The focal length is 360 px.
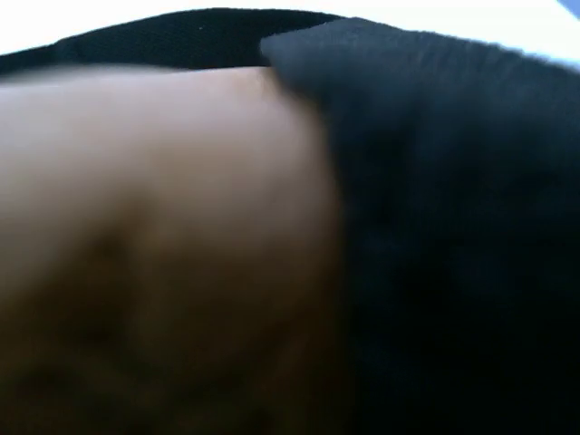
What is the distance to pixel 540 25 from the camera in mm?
251

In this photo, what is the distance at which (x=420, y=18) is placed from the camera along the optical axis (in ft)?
0.844

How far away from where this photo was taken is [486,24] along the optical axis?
0.832 ft
